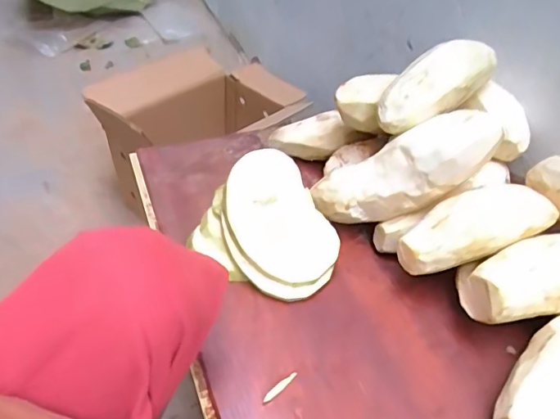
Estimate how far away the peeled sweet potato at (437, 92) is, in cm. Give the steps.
Edge pixels: (381, 128), (486, 44)
True size ≈ 13.7 cm
Size in the image = sqrt((486 - 381)^2 + (128 - 44)^2) = 134 px
Focal length ≈ 490 px
Depth = focal length * true size / size in the image = 490 * 13.7 / 134 = 50.1 cm
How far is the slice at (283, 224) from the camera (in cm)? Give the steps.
Edge pixels: (240, 158), (313, 281)
True size ≈ 14.0 cm
Size in the image = sqrt((313 - 240)^2 + (281 - 158)^2) = 143 px
Depth = focal length * true size / size in the image = 490 * 14.0 / 143 = 48.0 cm
